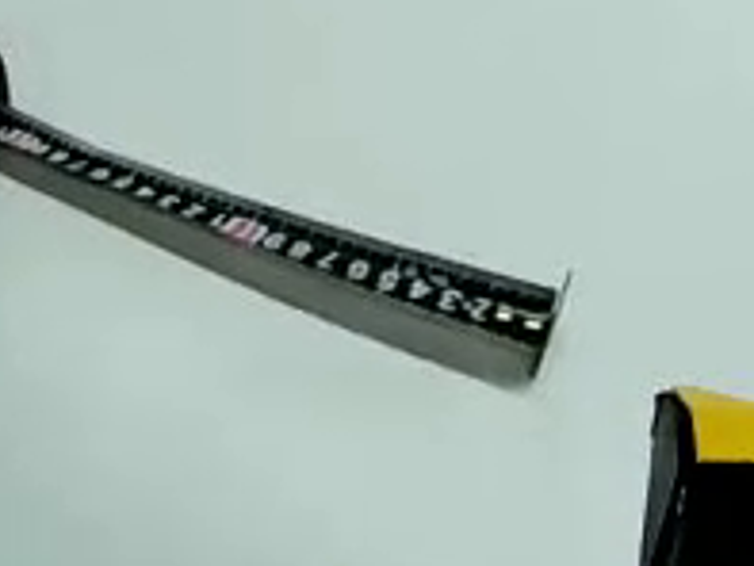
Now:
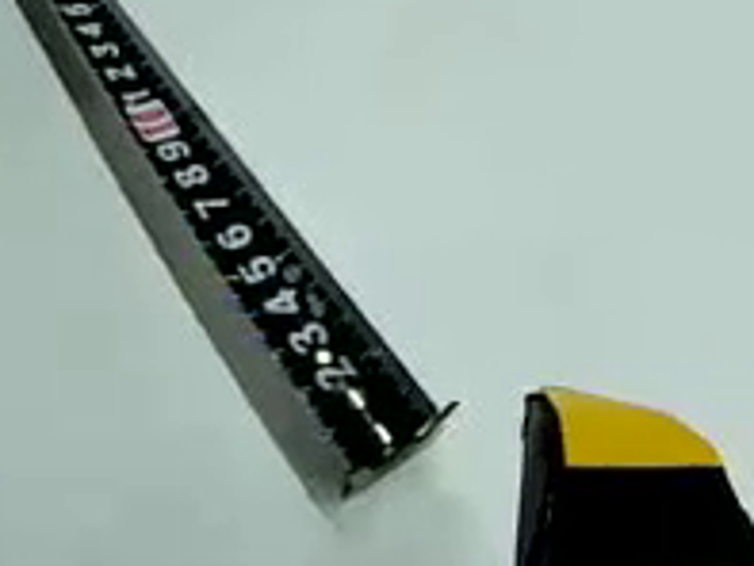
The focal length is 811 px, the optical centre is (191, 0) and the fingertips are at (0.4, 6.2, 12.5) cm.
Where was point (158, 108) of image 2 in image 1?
[241, 221]
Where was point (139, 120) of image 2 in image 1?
[238, 237]
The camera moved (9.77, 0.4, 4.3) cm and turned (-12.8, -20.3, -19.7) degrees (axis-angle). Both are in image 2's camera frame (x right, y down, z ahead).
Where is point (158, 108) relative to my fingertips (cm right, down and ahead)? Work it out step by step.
Same point in image 1: (241, 221)
Lens distortion: small
Without the rotation = (241, 221) rotated by (12.8, 20.3, 19.7) degrees = (484, 100)
Disparity in x = 484 - 158 = 326 px
Pixels from centre = 484 - 191 = 293 px
Depth = (focal length * move right - pixels from centre * move ahead) / disparity = (811 * 9.77 - 293 * 4.3) / 326 = (7923.47 - 1259.9) / 326 = 6663.57 / 326 = 20.4 cm
Right of the camera = (x - centre x) * depth / focal length = (158 - 191) * 20.4 / 811 = -0.8 cm
Down from the camera = (y - centre y) * depth / focal length = (108 - 0) * 20.4 / 811 = 2.7 cm
Offset = (right, down, depth) - fingertips = (-0.8, 2.7, 20.4) - (0.4, 6.2, 12.5) = (-1.2, -3.5, 7.9) cm
Between the fingers? no
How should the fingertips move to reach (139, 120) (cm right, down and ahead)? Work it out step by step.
Same point in image 1: (238, 237)
Lens distortion: small
Without the rotation = (238, 237) rotated by (12.8, 20.3, 19.7) degrees = (475, 113)
Disparity in x = 475 - 139 = 336 px
Pixels from centre = 475 - 191 = 284 px
Depth = (focal length * move right - pixels from centre * move ahead) / disparity = (811 * 9.77 - 284 * 4.3) / 336 = (7923.47 - 1221.2) / 336 = 6702.27 / 336 = 19.9 cm
Right of the camera = (x - centre x) * depth / focal length = (139 - 191) * 19.9 / 811 = -1.3 cm
Down from the camera = (y - centre y) * depth / focal length = (120 - 0) * 19.9 / 811 = 2.9 cm
Offset = (right, down, depth) - fingertips = (-1.3, 2.9, 19.9) - (0.4, 6.2, 12.5) = (-1.7, -3.3, 7.4) cm
Between the fingers? no
